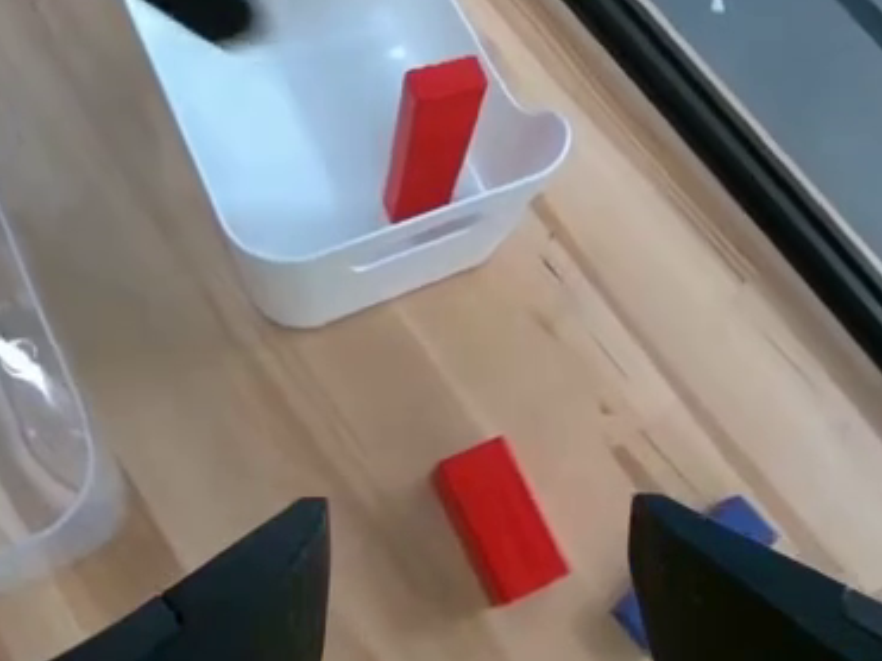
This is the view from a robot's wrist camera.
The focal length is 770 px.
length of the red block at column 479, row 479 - 2.3 in
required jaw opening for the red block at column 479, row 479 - 1.2 in
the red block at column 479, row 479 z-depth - 12.0 in
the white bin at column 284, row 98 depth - 15.0 in
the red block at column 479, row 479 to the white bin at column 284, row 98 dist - 8.5 in
